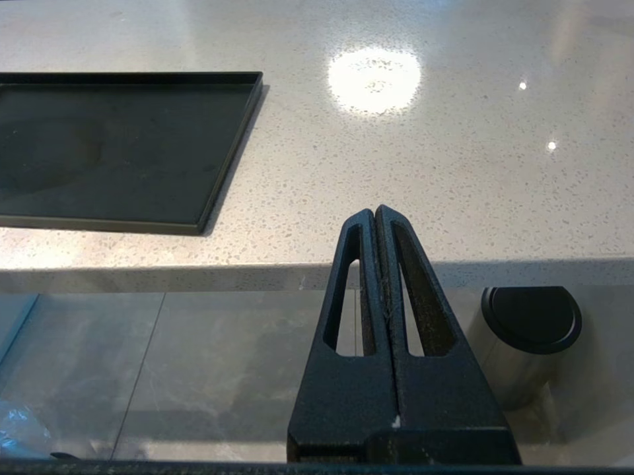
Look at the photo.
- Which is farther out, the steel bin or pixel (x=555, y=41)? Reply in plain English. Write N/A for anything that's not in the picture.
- Probably the steel bin.
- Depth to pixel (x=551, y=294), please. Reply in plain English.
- 0.81 metres.
